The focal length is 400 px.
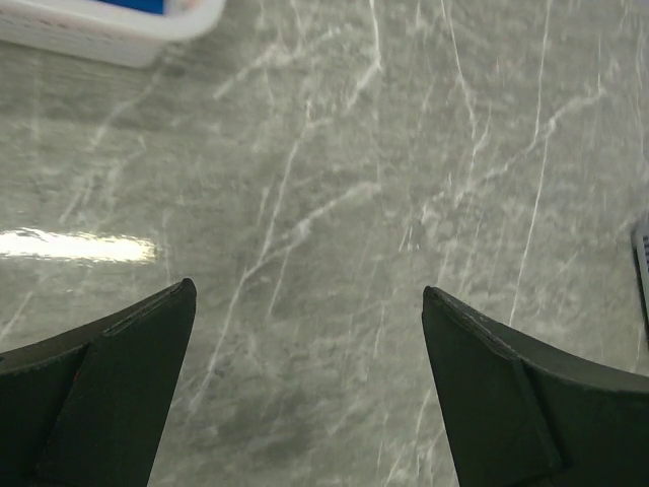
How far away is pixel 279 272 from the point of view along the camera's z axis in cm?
32.9

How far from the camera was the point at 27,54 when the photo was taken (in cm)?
27.5

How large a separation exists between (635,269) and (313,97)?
0.50 m

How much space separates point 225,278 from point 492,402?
9.84 inches

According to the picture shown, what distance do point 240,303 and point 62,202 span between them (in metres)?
0.14

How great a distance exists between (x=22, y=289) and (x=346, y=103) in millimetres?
300

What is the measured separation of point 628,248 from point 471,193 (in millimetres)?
285

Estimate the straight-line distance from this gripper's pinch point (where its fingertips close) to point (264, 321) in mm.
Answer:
178

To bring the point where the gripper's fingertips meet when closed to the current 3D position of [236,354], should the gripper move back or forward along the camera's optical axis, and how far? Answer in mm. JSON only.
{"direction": "forward", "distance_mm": 156}

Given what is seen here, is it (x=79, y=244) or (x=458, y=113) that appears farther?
(x=458, y=113)

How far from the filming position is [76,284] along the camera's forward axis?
0.27 m

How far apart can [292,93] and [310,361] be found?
236 mm

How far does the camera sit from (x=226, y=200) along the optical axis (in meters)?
0.32

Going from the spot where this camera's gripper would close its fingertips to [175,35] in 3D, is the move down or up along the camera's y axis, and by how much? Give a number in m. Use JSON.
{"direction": "up", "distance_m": 0.132}

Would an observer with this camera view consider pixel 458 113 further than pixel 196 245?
Yes

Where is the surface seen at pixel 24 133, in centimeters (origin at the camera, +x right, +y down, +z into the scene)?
(-20.4, -7.7, 26.8)

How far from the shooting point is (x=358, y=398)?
34.2 centimetres

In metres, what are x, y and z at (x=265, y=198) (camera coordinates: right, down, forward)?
(-0.048, -0.040, 0.333)

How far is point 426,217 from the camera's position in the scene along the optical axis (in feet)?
1.31

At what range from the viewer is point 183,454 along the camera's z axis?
28.0 cm

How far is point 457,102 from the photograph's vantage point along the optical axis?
443 mm

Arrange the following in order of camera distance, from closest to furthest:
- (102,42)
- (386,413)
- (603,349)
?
1. (102,42)
2. (386,413)
3. (603,349)

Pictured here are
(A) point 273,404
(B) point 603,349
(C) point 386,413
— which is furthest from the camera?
(B) point 603,349

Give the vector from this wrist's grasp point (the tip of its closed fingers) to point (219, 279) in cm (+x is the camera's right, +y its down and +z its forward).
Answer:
(-7.4, 0.8, 15.9)

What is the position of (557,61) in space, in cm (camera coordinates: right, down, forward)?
(31.8, -25.1, 53.4)

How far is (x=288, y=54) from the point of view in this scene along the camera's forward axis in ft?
1.19
